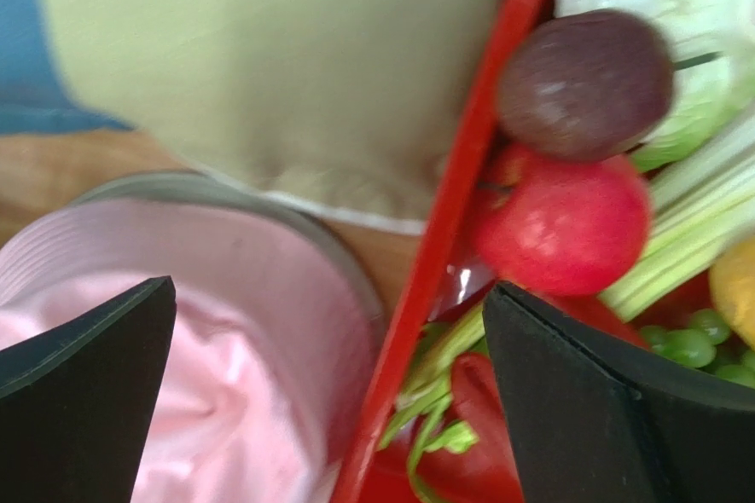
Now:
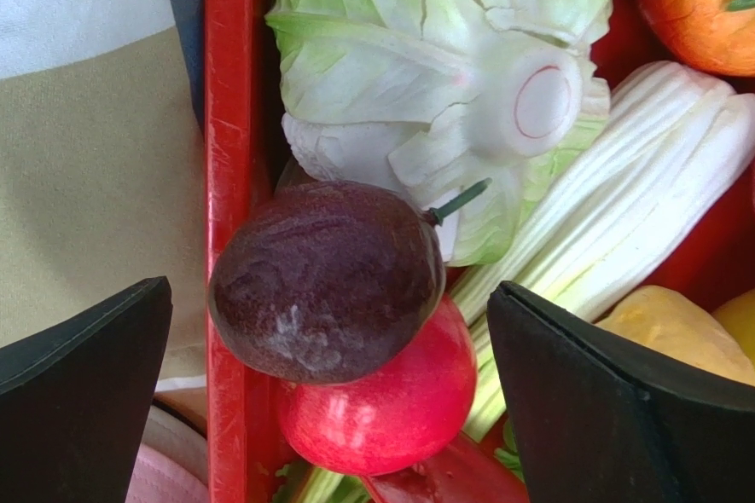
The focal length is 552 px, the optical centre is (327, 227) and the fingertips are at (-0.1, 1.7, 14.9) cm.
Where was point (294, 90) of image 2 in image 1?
out of view
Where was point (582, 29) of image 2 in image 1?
out of view
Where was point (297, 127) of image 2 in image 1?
out of view
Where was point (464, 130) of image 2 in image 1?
[709, 15]
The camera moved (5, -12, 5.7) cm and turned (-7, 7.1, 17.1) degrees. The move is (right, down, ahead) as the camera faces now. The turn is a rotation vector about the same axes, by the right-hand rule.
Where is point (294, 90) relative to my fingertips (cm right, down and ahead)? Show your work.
In image 1: out of view, so can't triangulate
Depth ≈ 16.4 cm
Right of the camera = (x - centre x) · depth / focal length = (294 - 327) · 16.4 / 552 = -1.0 cm
Down from the camera = (y - centre y) · depth / focal length = (90 - 227) · 16.4 / 552 = -4.1 cm
Offset = (right, down, depth) - fingertips = (-1.0, -4.1, 16.4) - (-0.1, 1.7, 14.9) = (-0.9, -5.8, 1.5) cm
Is that point where the fingertips would close? no
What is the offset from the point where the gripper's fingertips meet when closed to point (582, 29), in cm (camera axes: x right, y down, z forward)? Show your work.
In image 1: out of view, so can't triangulate
Depth ≈ 15.9 cm
Right of the camera = (x - centre x) · depth / focal length = (582 - 327) · 15.9 / 552 = 7.3 cm
Down from the camera = (y - centre y) · depth / focal length = (29 - 227) · 15.9 / 552 = -5.7 cm
Offset = (right, down, depth) - fingertips = (7.3, -5.7, 15.9) - (-0.1, 1.7, 14.9) = (7.4, -7.4, 1.0) cm
Is that point where the fingertips would close? no
